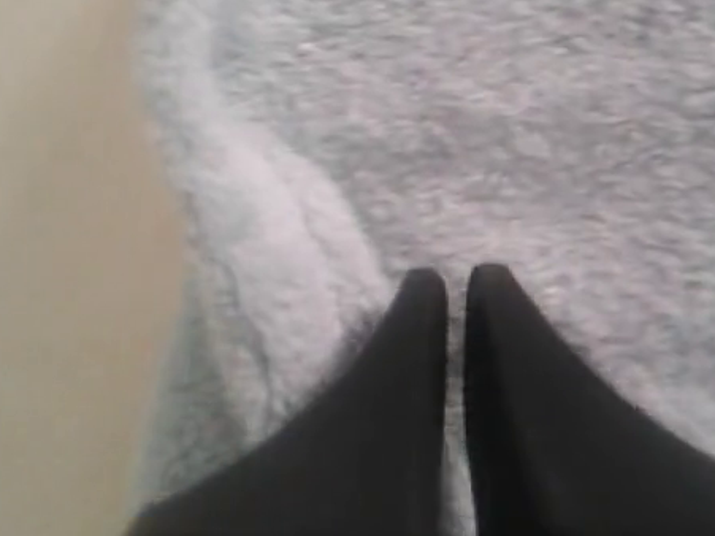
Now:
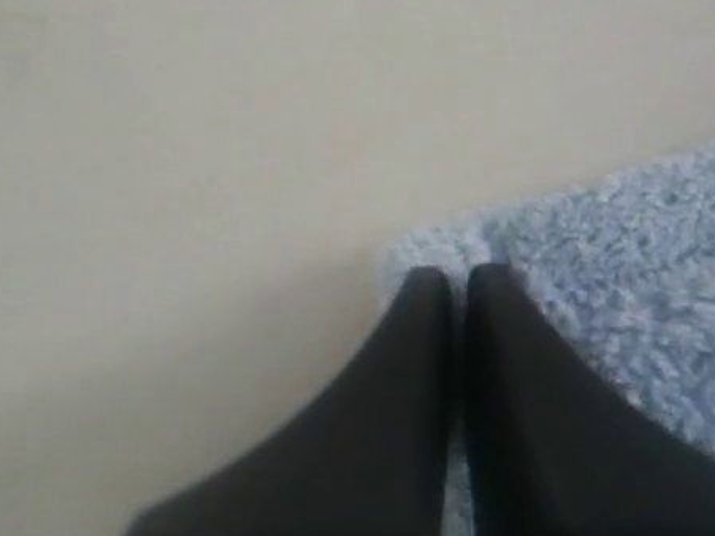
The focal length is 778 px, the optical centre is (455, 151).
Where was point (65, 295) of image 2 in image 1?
out of view
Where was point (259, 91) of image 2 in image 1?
out of view
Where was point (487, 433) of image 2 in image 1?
on the gripper
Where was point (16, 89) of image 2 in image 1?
out of view
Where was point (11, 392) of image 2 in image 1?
out of view
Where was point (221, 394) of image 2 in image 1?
out of view
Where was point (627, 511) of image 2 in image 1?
on the gripper
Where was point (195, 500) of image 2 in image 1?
on the gripper
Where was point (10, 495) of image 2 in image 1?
out of view
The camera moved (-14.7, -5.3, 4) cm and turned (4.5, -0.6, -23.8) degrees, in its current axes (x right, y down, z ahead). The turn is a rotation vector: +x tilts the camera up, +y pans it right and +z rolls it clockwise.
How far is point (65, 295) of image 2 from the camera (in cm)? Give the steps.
In image 1: out of view, so can't triangulate
Estimated depth ≈ 14.9 cm
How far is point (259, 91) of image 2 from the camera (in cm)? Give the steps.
In image 1: out of view, so can't triangulate
Estimated depth ≈ 15.7 cm
